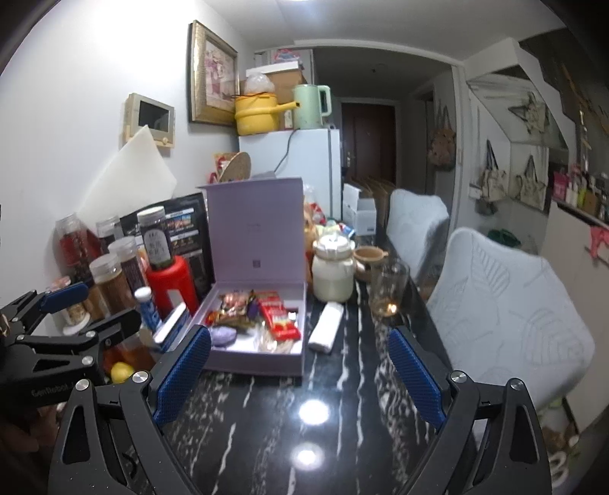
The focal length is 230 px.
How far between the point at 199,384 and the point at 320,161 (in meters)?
1.039

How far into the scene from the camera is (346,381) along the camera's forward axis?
1.140ft

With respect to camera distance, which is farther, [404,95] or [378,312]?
[404,95]

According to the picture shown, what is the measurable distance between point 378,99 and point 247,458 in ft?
13.825

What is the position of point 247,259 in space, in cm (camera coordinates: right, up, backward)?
(-11.8, 0.1, -52.7)

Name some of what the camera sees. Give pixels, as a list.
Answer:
- purple hair tie [223,336]

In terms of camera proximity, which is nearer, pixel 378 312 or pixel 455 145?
pixel 378 312

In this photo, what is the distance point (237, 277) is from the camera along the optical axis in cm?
54.1

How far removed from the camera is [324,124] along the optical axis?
1.047 m

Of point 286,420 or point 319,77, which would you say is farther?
point 319,77

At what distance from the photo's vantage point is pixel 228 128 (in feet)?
3.551

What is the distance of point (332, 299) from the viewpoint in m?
0.524

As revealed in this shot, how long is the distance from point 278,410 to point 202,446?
0.436ft

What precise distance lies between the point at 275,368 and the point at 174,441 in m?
0.212

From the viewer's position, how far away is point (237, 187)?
0.480 meters

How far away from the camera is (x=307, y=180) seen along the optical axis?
1.112 metres

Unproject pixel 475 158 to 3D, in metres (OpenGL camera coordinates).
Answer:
(1.467, 0.844, -1.403)

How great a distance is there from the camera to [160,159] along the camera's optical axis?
0.584m
